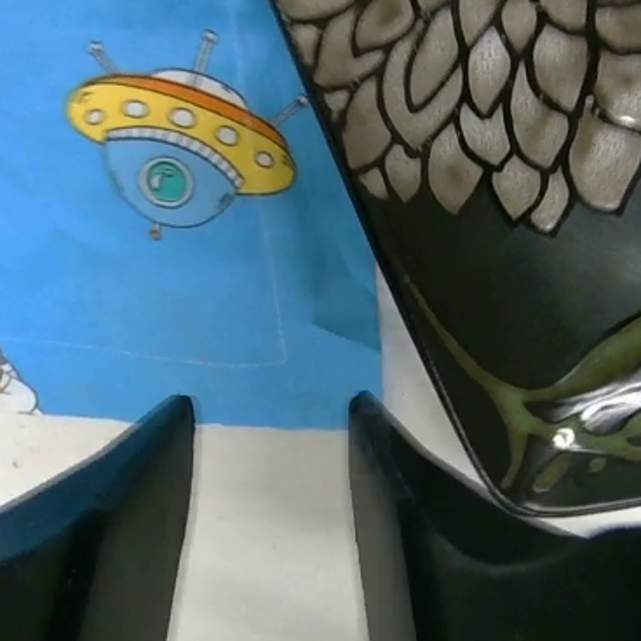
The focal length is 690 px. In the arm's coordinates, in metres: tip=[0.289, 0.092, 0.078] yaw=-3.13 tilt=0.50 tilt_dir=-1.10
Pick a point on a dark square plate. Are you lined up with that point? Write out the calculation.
Dark square plate: pixel (579, 94)
Where the gripper would land: (317, 314)
Error right in the picture ≈ 0.060 m
Error up in the picture ≈ 0.060 m
Picture right, in the arm's axes = (cos(yaw), sin(yaw)) = (cos(-3.13), sin(-3.13)) = (-1.000, -0.012)
Picture up, in the arm's axes = (-sin(yaw), cos(yaw)) = (0.012, -1.000)
Move = error right × picture right + error up × picture up = 0.060 × (-1.000, -0.012) + 0.060 × (0.012, -1.000) = (-0.059, -0.061) m
New position = tip + move = (0.289, 0.092) + (-0.059, -0.061) = (0.230, 0.031) m
Length of the move = √((-0.059)² + (-0.061)²) = 0.085 m
Lined up (within 0.02 m)? 0.085 ≥ 0.02, so no
